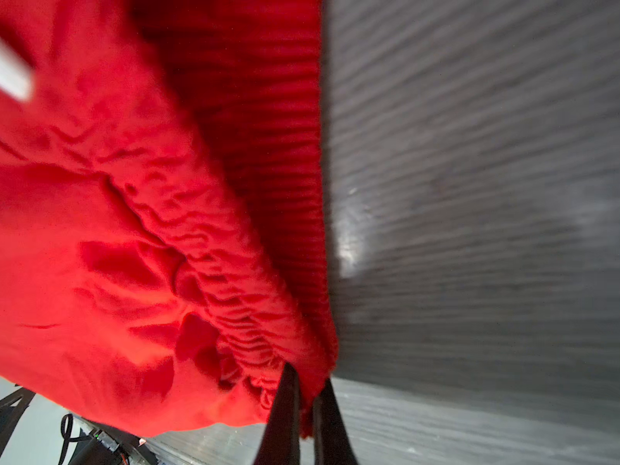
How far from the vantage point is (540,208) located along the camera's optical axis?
0.147 feet

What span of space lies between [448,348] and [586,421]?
0.109 feet

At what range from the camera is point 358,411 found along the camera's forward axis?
0.102 m

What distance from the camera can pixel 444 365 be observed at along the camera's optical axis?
2.82 inches

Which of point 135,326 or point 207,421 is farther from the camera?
point 207,421

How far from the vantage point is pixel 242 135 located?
0.181 feet

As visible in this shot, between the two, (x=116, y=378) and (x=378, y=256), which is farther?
(x=116, y=378)

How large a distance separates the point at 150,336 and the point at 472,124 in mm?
131

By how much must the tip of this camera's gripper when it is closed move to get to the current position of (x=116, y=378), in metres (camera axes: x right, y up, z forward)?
(-0.108, -0.024, 0.053)

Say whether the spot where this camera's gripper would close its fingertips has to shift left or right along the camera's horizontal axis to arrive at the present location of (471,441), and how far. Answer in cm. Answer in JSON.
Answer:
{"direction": "right", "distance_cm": 4.9}

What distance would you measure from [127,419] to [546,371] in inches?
7.72

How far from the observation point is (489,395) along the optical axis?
70mm

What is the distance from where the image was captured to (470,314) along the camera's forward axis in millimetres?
61

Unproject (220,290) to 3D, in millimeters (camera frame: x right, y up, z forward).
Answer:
(-27, -17, 81)

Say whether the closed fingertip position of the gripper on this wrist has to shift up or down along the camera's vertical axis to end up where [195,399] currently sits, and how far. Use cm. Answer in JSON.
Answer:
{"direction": "down", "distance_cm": 1.9}

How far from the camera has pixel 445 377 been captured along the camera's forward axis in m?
0.074

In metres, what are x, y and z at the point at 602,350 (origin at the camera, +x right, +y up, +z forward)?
(0.060, -0.023, 0.051)

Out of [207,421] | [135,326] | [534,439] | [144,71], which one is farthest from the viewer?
[207,421]

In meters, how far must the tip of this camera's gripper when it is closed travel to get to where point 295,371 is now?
0.014

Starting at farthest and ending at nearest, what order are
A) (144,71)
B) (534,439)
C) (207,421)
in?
1. (207,421)
2. (534,439)
3. (144,71)

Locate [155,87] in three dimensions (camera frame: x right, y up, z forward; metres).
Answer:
(-0.028, 0.025, 0.049)

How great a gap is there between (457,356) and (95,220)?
10.2 cm

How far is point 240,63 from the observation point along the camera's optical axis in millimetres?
50

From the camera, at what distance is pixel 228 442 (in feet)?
0.627

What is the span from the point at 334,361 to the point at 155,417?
117mm

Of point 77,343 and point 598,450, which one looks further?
point 77,343

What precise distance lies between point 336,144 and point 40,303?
0.524 ft
